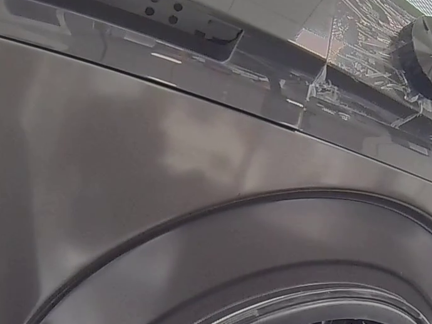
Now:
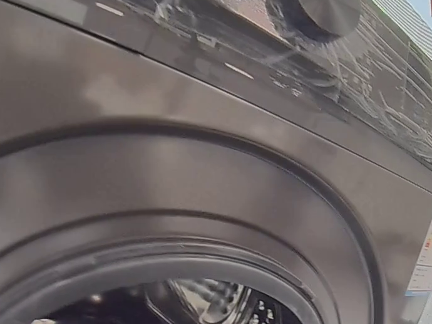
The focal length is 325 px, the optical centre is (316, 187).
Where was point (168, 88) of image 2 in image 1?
[319, 157]
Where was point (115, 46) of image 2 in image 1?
[274, 125]
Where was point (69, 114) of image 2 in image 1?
[237, 186]
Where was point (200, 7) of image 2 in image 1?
[343, 83]
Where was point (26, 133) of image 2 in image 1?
[198, 208]
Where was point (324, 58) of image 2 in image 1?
out of view
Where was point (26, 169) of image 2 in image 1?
[196, 239]
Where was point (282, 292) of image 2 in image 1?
out of view
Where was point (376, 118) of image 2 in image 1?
out of view
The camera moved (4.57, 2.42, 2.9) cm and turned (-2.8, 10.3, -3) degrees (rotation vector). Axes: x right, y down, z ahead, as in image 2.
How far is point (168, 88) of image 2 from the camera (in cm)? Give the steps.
Match in image 1: (319, 157)
Lens distortion: too large to triangulate
Depth ≈ 15.4 cm
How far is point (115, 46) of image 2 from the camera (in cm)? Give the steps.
Match in image 1: (274, 125)
Lens distortion: too large to triangulate
Depth ≈ 13.2 cm
